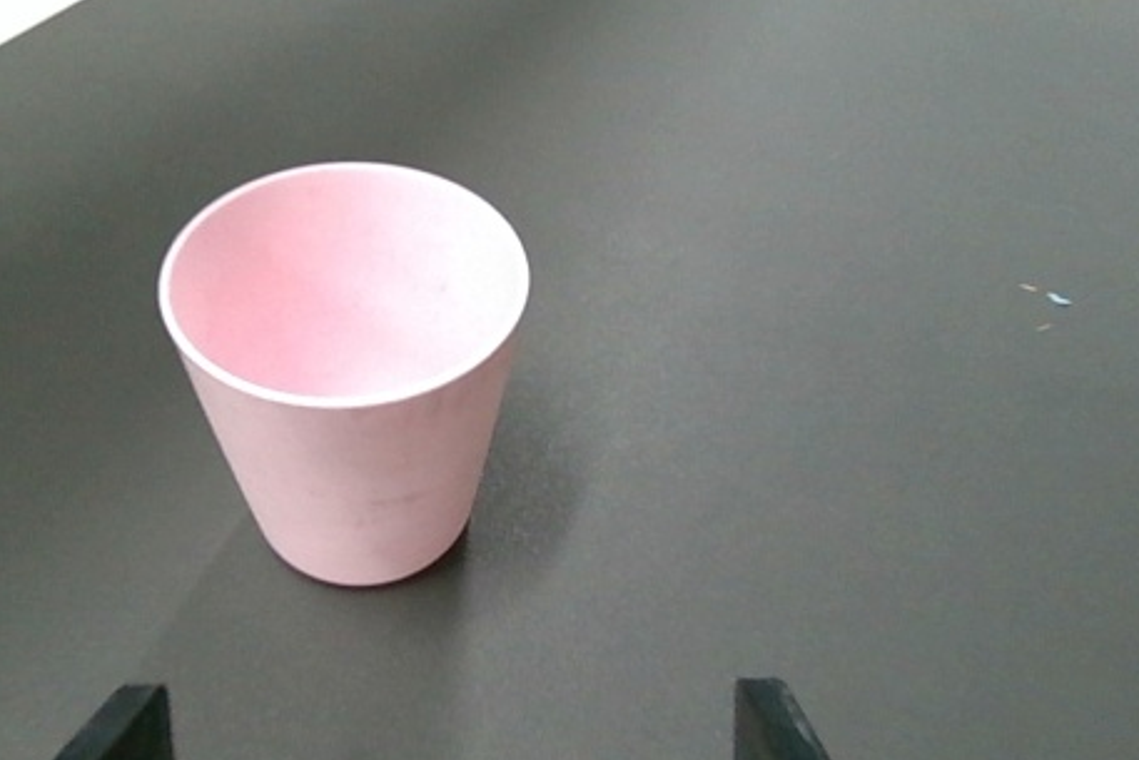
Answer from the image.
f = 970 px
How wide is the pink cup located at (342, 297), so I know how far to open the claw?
0.070 metres

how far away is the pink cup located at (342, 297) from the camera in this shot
0.241 metres

